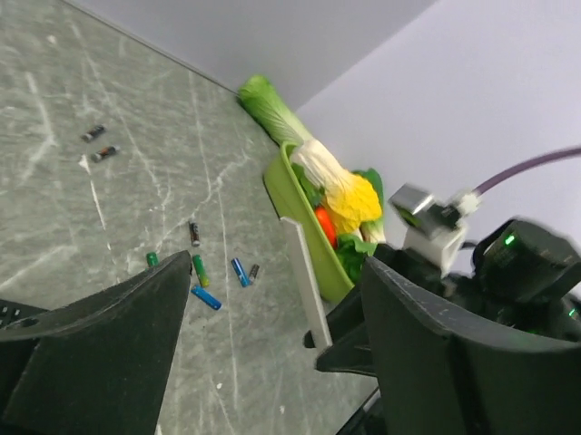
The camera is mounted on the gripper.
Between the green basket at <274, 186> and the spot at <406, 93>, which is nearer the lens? The green basket at <274, 186>
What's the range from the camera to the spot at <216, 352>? About 41.7 cm
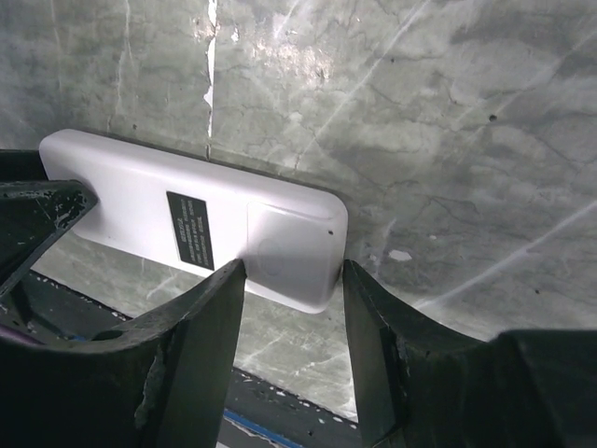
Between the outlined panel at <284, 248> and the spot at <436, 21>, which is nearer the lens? The spot at <436, 21>
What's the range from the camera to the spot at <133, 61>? About 13.5 cm
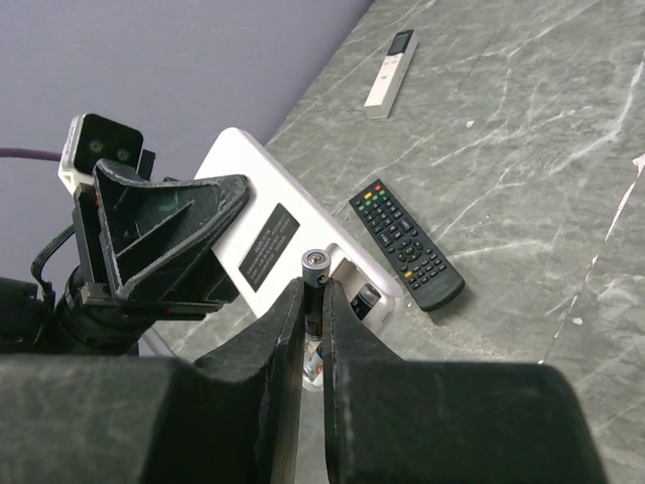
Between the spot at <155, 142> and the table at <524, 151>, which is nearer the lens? The table at <524, 151>
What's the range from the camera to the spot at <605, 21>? About 44.6 cm
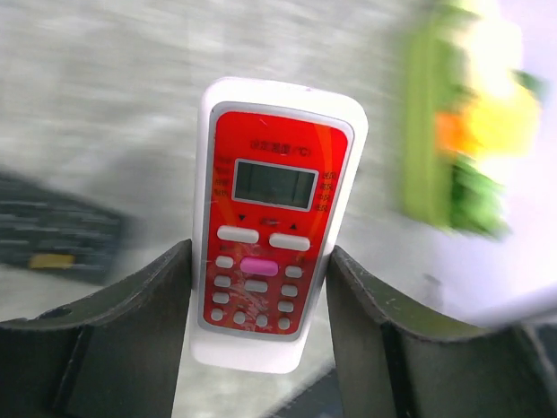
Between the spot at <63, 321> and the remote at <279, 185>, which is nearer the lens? The spot at <63, 321>
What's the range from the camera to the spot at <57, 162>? About 21.3 cm
